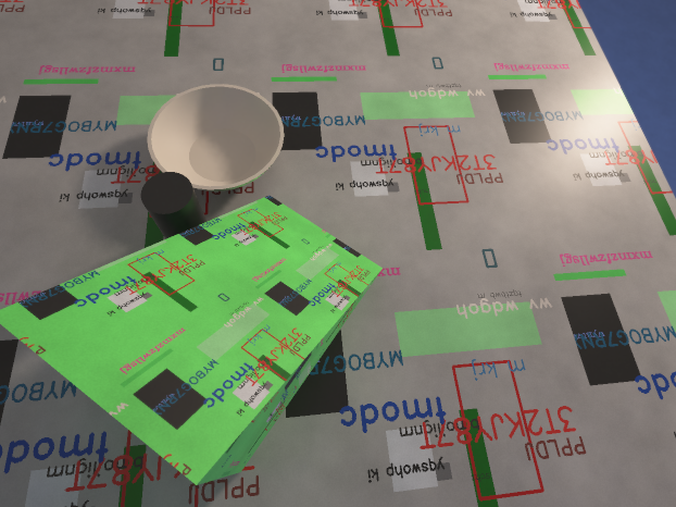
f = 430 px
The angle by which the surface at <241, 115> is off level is 47°.
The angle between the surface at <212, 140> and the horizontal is 0°.
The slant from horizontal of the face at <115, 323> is 36°.
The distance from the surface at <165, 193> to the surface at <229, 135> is 4.7 inches.
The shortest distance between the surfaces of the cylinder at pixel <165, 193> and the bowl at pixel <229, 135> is 0.5 inches.
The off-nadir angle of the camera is 25°.
